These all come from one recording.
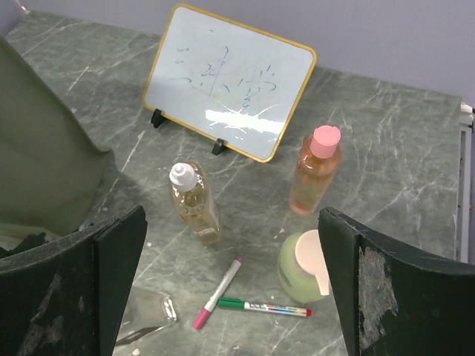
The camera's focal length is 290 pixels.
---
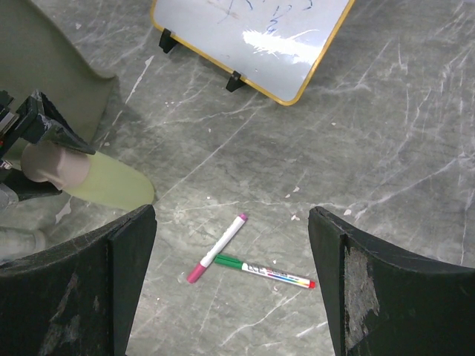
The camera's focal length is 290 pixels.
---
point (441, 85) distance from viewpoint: 16.9 in
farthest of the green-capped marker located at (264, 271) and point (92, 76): point (92, 76)
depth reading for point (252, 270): 15.7 in
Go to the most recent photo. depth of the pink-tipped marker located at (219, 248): 16.3 in
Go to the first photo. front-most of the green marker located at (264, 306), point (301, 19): the green marker located at (264, 306)
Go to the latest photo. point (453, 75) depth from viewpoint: 16.9 in
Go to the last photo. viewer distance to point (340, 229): 4.3 in
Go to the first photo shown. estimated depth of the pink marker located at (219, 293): 17.6 in
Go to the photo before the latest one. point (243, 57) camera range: 20.6 in
